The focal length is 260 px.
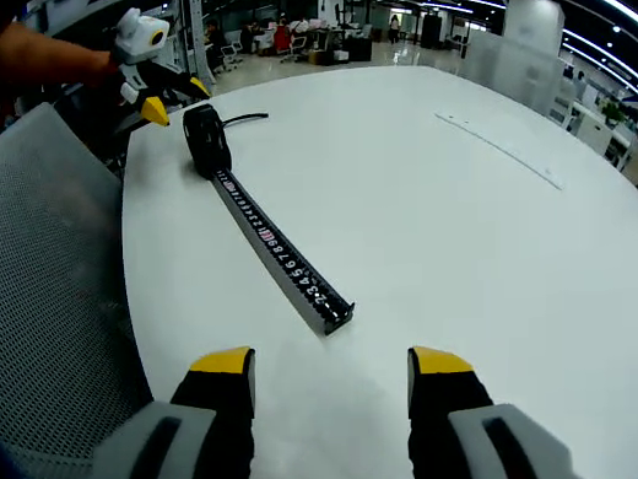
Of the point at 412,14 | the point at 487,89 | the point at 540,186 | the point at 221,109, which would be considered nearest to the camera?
the point at 540,186

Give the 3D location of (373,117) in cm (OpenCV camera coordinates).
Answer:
(9.9, -22.5, 43.3)

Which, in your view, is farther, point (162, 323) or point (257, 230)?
point (257, 230)

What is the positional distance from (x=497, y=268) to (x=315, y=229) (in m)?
0.184

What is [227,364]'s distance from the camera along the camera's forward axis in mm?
91

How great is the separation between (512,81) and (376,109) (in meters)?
0.821

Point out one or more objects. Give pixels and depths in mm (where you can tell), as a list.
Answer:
- grey mesh chair [23, 292]
- case [206, 139]: 277 mm

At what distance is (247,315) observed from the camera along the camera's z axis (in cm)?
18.9

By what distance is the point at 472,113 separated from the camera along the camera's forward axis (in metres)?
0.494

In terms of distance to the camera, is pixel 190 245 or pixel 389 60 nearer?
pixel 190 245

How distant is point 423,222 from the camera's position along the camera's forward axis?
0.820 ft

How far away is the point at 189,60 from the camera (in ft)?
3.839

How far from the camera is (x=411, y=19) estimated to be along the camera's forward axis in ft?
13.491

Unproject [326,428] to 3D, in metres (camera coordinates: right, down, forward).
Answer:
(0.003, 0.120, 0.134)

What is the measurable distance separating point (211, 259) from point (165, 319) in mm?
71

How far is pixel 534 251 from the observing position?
218 mm

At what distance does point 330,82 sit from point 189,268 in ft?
1.998

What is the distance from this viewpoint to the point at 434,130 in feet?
1.328
